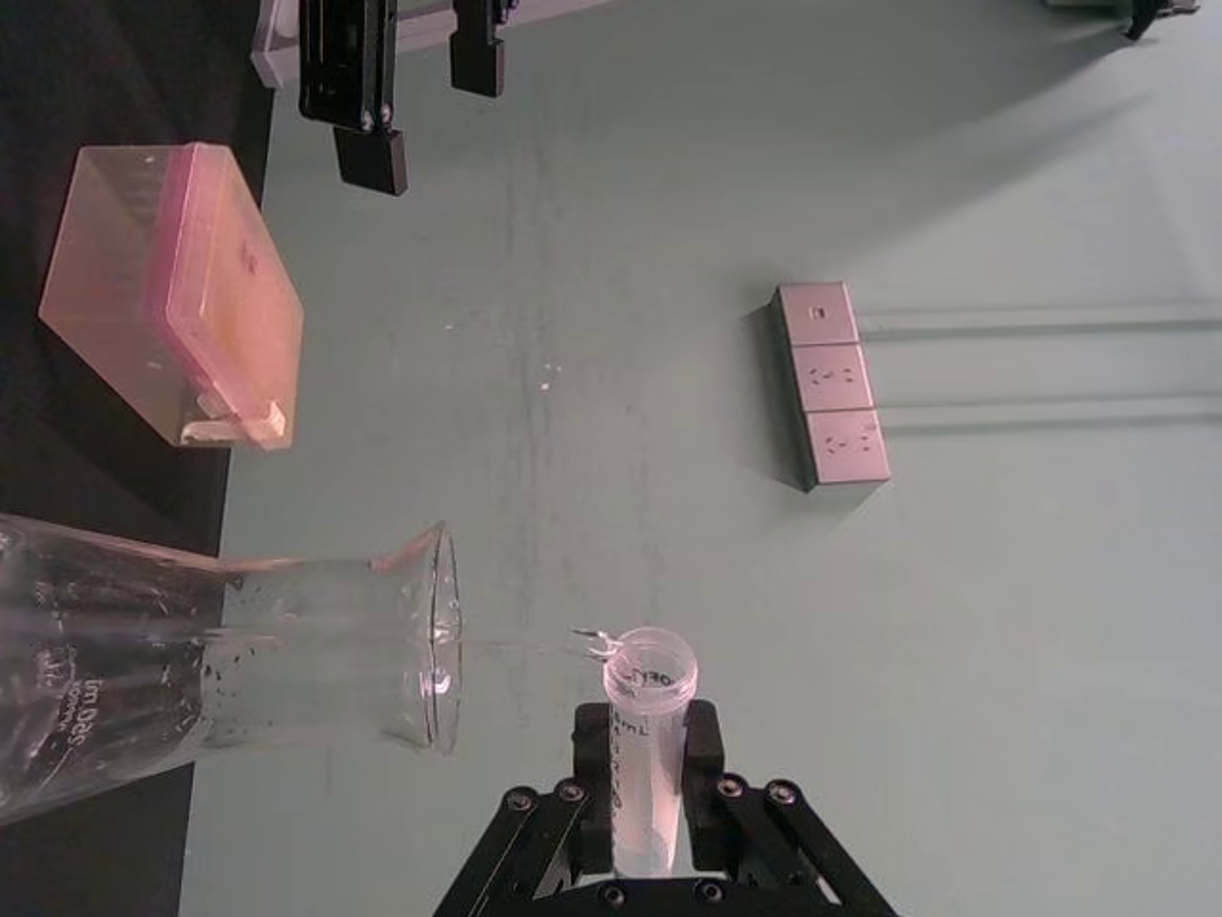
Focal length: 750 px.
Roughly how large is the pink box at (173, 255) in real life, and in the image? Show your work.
Actual size ≈ 12.7 cm
Opposite edges: (166, 438), (178, 147)
Size in pixels = √((178 - 166)² + (438 - 147)²) = 291 px
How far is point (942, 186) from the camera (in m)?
1.011
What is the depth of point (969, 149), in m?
1.038
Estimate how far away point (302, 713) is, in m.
0.125
